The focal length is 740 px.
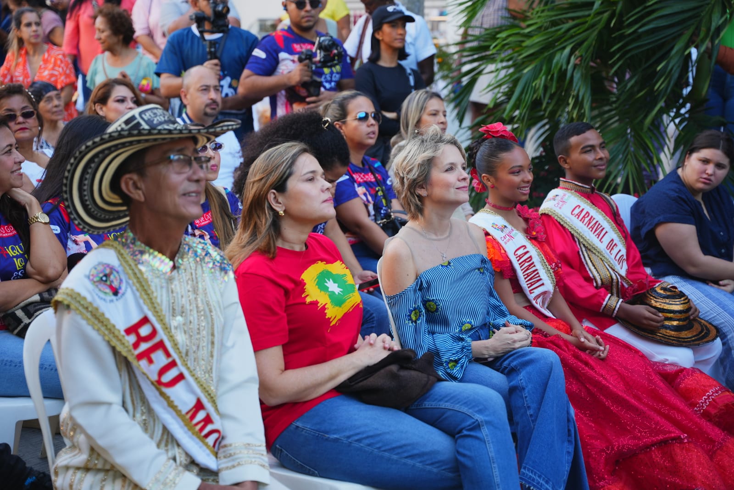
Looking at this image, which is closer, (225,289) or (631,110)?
(225,289)

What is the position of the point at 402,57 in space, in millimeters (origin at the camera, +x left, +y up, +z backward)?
(-300, 1605, -6297)

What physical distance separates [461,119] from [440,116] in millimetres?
1002

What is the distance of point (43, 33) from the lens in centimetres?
804

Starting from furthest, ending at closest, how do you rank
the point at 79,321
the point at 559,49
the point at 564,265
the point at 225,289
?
the point at 559,49 → the point at 564,265 → the point at 225,289 → the point at 79,321

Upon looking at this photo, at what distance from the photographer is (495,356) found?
3.20 metres

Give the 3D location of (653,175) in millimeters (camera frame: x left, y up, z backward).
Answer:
(-2080, 508, -5352)

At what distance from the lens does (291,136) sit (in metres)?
3.81

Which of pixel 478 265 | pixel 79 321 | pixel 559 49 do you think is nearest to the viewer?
pixel 79 321

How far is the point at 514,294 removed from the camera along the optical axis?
152 inches

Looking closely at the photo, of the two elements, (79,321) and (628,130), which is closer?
(79,321)

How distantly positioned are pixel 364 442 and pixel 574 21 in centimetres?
389

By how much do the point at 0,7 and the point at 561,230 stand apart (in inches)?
303

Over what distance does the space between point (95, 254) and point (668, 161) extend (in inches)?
192

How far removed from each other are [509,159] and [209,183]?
1.57 meters

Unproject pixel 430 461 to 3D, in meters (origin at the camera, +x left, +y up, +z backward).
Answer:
(-0.22, -0.73, -2.50)

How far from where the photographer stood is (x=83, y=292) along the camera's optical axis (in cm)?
190

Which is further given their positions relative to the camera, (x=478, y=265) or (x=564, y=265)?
(x=564, y=265)

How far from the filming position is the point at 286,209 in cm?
282

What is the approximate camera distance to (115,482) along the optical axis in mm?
1984

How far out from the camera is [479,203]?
5.96m

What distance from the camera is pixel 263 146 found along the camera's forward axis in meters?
3.67

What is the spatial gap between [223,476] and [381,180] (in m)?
3.06
